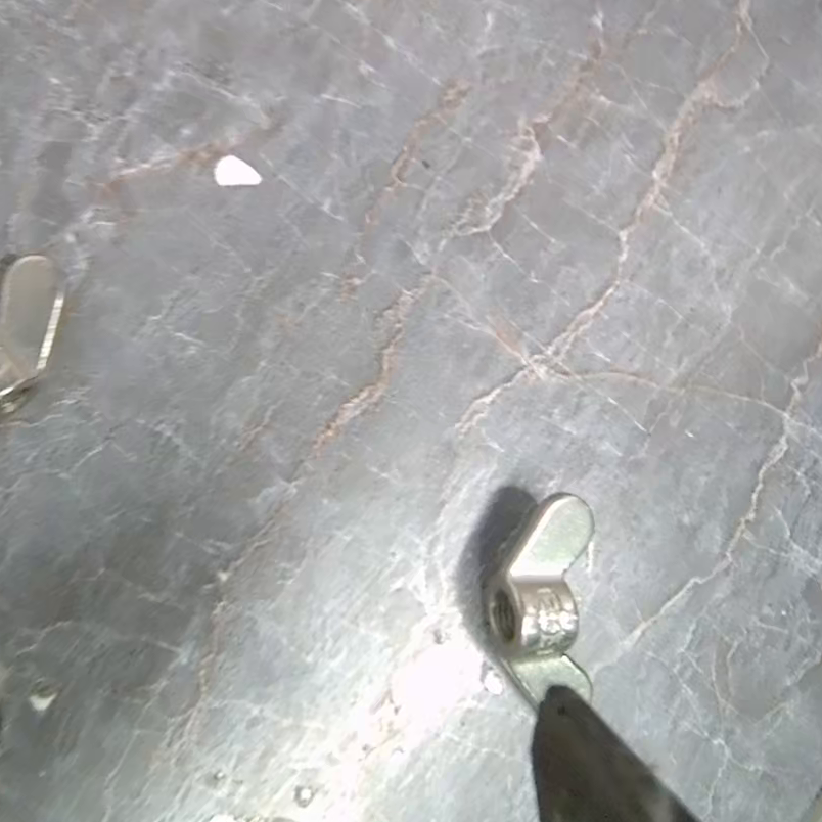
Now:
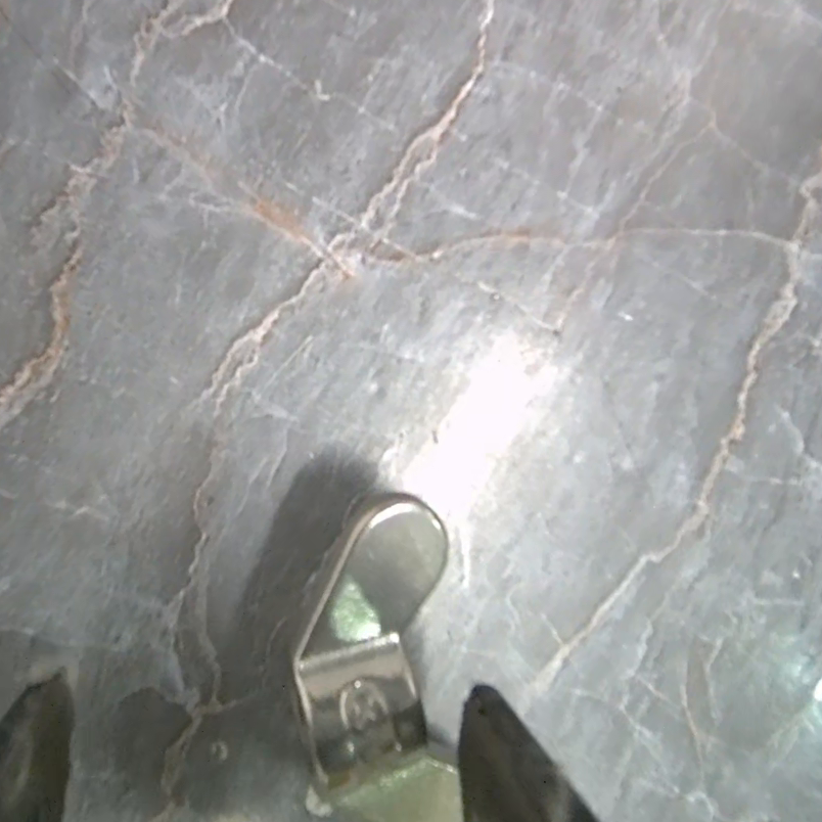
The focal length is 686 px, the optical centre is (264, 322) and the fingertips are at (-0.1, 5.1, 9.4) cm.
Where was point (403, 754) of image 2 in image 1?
[553, 653]
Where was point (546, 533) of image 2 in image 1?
[637, 550]
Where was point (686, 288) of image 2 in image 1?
[724, 425]
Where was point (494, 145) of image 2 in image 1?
[622, 324]
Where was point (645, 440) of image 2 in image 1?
[697, 508]
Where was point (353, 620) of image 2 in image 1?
[542, 556]
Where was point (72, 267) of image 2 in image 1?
[395, 342]
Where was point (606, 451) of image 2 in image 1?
[674, 510]
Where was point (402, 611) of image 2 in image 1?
[562, 564]
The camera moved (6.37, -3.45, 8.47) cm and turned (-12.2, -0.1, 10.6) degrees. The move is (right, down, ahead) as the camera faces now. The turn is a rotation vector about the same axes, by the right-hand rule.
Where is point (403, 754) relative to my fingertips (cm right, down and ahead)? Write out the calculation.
Same point in image 1: (553, 653)
Lens distortion: small
Without the rotation = (553, 653) rotated by (12.2, 0.1, -10.6) degrees = (575, 435)
Disparity in y = 435 - 754 = -319 px
Pixels from centre = 435 - 322 = 113 px
Depth = (focal length × move down - pixels from centre × move ahead) / disparity = (686 × (-3.45) - 113 × 8.47) / (-319) = (-2366.7 - 957.11) / (-319) = -3323.81 / (-319) = 10.4 cm
Right of the camera ≈ 2.1 cm
Down from the camera ≈ 6.1 cm
Offset = (right, down, depth) - fingertips = (2.1, 6.1, 10.4) - (-0.1, 5.1, 9.4) = (2.2, 1.0, 1.0) cm
If I closed now, would that point be between the fingertips? maybe
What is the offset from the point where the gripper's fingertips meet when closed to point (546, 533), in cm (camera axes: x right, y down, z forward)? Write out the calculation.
Same point in image 1: (637, 550)
Lens distortion: small
Without the rotation = (637, 550) rotated by (12.2, 0.1, -10.6) degrees = (646, 328)
Disparity in y = 328 - 533 = -205 px
Pixels from centre = 328 - 322 = 6 px
Depth = (focal length × move down - pixels from centre × move ahead) / disparity = (686 × (-3.45) - 6 × 8.47) / (-205) = (-2366.7 - 50.82) / (-205) = -2417.52 / (-205) = 11.8 cm
Right of the camera ≈ 4.8 cm
Down from the camera ≈ 3.4 cm
Offset = (right, down, depth) - fingertips = (4.8, 3.4, 11.8) - (-0.1, 5.1, 9.4) = (4.9, -1.7, 2.4) cm
If I closed now, would that point be between the fingertips? no
